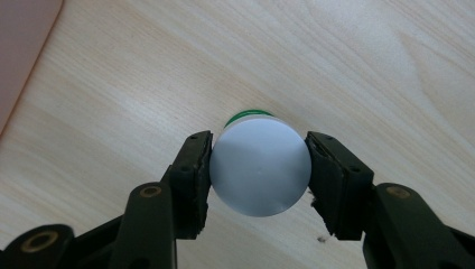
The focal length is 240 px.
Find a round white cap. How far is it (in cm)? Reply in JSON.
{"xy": [260, 168], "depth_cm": 8.7}
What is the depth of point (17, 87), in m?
0.142
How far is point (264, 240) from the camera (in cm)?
16.4
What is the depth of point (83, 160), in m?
0.154
